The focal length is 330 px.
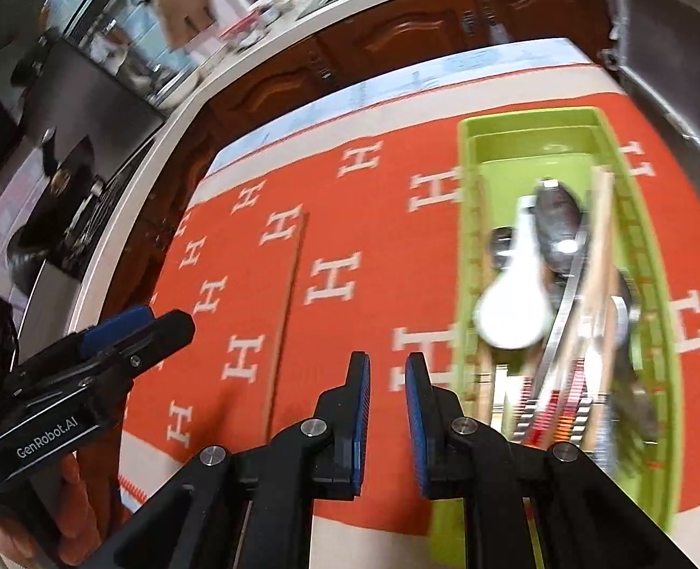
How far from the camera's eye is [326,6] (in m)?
0.594

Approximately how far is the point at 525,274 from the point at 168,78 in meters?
1.168

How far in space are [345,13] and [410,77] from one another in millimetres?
352

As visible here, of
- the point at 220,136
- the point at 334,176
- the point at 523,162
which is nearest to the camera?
the point at 523,162

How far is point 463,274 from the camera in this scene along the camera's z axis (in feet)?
0.571

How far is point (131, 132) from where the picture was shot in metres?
0.735

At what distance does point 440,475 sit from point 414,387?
3.6 cm

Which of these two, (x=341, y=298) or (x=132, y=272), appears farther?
(x=132, y=272)

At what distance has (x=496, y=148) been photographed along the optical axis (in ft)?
0.800

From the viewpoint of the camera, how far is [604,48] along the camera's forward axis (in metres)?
0.493

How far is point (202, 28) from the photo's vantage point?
0.749 m

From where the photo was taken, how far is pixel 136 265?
524 mm

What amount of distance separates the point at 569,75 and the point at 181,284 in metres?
0.572

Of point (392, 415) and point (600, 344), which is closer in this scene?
point (600, 344)

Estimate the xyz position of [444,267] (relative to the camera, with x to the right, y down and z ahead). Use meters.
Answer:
(0.070, -0.013, 0.236)

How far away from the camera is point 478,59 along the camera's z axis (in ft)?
1.183

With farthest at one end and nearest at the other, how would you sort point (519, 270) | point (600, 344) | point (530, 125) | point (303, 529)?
point (530, 125) → point (519, 270) → point (600, 344) → point (303, 529)

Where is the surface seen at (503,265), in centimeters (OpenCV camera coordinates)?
(10.0, -1.3, 20.0)

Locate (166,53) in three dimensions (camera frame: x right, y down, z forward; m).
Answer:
(-0.611, -0.720, 0.732)

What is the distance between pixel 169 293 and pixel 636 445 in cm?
52.9

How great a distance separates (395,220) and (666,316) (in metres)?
0.222

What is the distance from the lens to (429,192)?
0.277 meters

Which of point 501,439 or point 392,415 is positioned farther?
point 392,415
